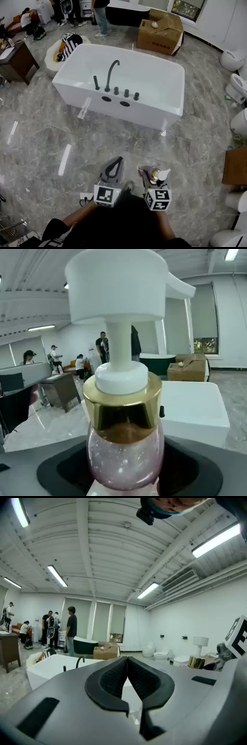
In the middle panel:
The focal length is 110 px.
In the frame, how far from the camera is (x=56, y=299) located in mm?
2472

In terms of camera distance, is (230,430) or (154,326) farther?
(154,326)

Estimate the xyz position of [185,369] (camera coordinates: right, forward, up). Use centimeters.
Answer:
(116.9, 195.5, 6.9)

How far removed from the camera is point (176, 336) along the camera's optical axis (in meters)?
3.15

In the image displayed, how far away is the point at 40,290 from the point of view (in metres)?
2.06

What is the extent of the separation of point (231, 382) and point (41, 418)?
4.28 metres

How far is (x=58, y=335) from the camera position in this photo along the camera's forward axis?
229.81 inches

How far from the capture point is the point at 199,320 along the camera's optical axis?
2.66 m

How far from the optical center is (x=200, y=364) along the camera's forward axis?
179.9cm

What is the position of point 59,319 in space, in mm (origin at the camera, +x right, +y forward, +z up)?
(-2653, 4210, 2232)

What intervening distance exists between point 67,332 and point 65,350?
1.07 m

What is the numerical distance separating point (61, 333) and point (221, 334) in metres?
6.96

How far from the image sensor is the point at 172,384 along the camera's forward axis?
1.25m

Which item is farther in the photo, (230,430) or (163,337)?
(163,337)

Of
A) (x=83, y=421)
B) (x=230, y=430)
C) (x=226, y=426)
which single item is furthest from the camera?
(x=83, y=421)

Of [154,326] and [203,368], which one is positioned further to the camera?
[154,326]

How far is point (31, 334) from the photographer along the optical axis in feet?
15.36

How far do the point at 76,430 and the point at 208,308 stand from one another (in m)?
4.13

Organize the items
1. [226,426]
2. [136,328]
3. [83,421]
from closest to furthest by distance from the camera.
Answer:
[226,426] → [83,421] → [136,328]

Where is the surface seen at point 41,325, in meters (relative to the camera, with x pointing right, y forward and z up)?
(-3.501, 4.153, 2.056)

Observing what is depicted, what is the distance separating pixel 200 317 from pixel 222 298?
81.3 centimetres

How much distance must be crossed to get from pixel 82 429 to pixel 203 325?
3.77m

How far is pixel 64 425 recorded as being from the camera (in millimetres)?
1737
